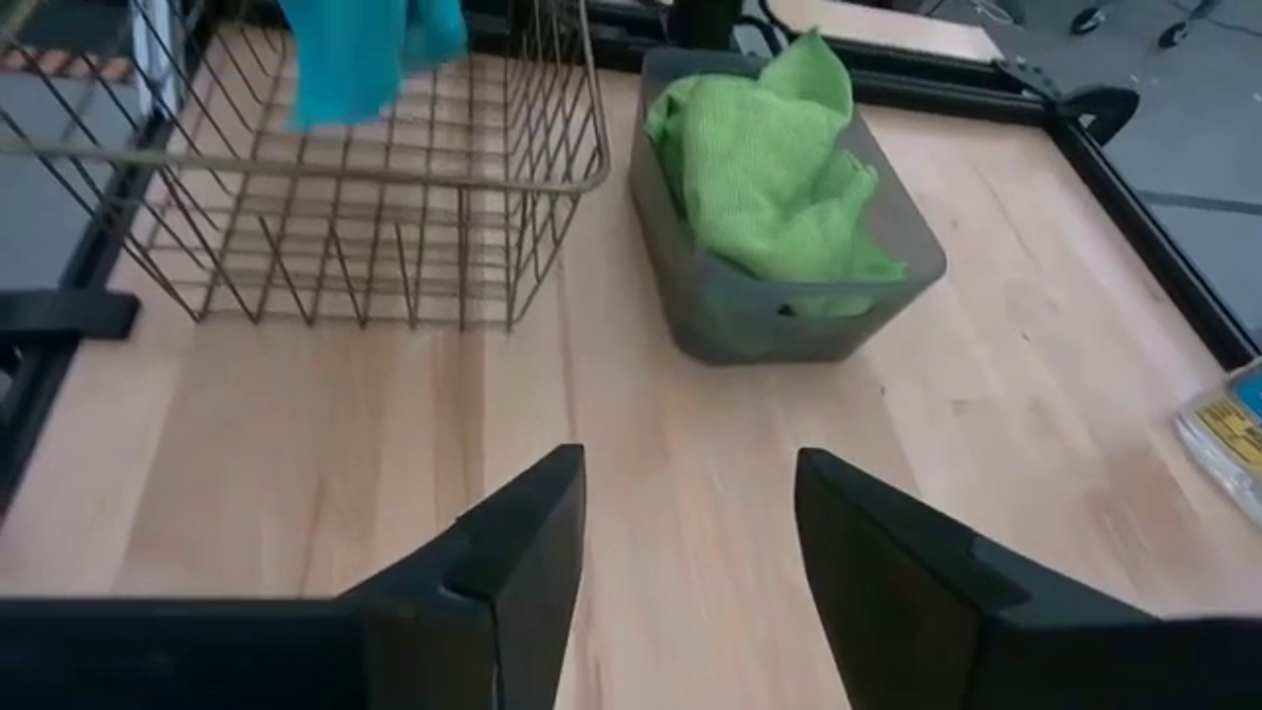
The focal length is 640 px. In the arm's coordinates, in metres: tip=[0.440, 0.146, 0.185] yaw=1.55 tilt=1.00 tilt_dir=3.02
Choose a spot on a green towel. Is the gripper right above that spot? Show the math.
Green towel: at (773, 190)
Spot straight below the gripper: (590, 678)
Gap right in the picture ≈ 0.083 m
Gap up in the picture ≈ 0.232 m
Picture right, in the arm's axes = (cos(yaw), sin(yaw)) = (cos(1.55), sin(1.55)) = (0.021, 1.000)
Picture up, in the arm's axes = (-sin(yaw), cos(yaw)) = (-1.000, 0.021)
Move = gap right · picture right + gap up · picture up = 0.083 · (0.021, 1.000) + 0.232 · (-1.000, 0.021) = (-0.230, 0.088) m
Goal = tip + move = (0.440, 0.146) + (-0.230, 0.088) = (0.210, 0.234) m
Length of the move = √((-0.230)² + 0.088²) = 0.246 m
Lined up (within 0.02 m)? 0.246 ≥ 0.02, so no
